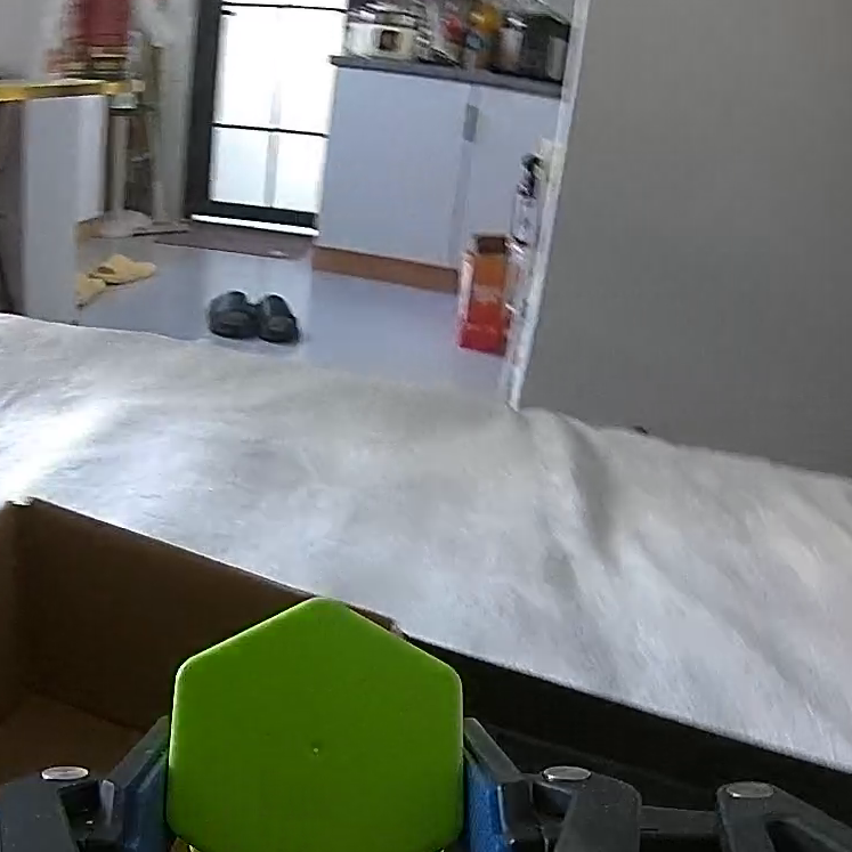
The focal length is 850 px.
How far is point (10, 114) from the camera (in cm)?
149.4
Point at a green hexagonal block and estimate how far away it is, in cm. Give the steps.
Pixel: (316, 762)
Endpoints: (168, 764), (462, 764)
Size in pixels = 462 - 168 = 294 px
Actual size ~ 4.0 cm
Distance = focal length * actual size / size in pixels = 850 * 4.0 / 294 = 11.6 cm
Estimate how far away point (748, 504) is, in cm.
58.1
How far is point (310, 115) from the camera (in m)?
2.967
